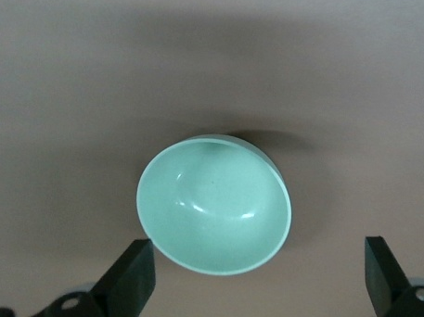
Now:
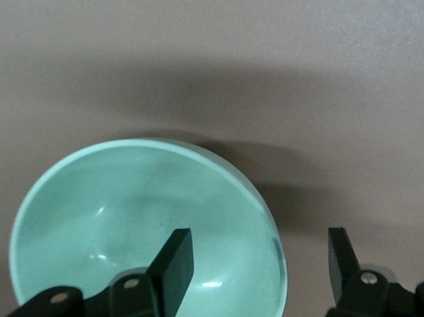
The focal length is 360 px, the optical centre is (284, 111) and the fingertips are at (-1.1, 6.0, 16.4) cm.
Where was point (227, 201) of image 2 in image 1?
[252, 167]
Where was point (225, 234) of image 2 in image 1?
[253, 187]
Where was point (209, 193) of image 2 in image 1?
[241, 162]
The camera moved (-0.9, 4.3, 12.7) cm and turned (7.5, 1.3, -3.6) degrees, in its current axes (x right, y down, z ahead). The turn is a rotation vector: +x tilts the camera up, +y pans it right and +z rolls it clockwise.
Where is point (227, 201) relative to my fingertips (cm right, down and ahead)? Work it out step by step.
Same point in image 1: (252, 167)
Lens distortion: small, but the point shifts too little to triangulate reliably
Depth ~ 20.7 cm
Right of the camera = (x - centre x) * depth / focal length = (227 - 284) * 20.7 / 360 = -3.3 cm
Down from the camera = (y - centre y) * depth / focal length = (201 - 111) * 20.7 / 360 = 5.2 cm
Offset = (right, down, depth) - fingertips = (-3.3, 5.2, 20.7) - (-1.1, 6.0, 16.4) = (-2.2, -0.8, 4.3) cm
Between the fingers? no
